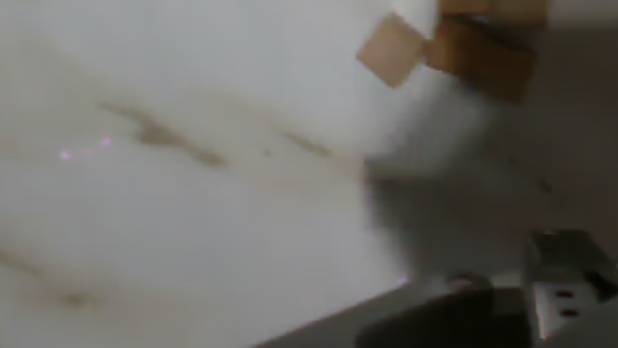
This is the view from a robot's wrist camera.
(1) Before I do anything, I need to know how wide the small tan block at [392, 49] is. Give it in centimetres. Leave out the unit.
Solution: 1.9
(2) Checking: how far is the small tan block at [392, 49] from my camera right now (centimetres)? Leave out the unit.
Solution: 32.5
